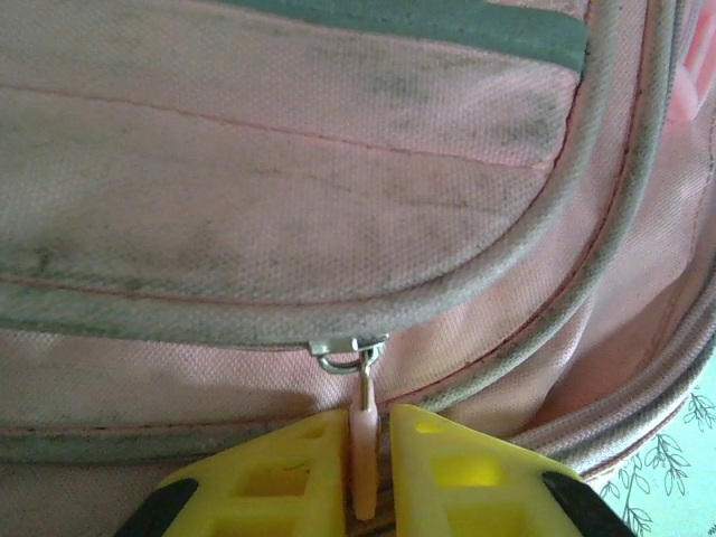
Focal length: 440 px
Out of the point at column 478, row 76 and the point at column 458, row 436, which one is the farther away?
The point at column 478, row 76.
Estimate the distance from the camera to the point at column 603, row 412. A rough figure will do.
11 centimetres.
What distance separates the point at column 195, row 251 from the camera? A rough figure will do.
9 centimetres.
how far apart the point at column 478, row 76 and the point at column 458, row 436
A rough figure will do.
9 centimetres.
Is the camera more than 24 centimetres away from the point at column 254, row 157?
Nope.
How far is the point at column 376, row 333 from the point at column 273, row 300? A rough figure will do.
2 centimetres.
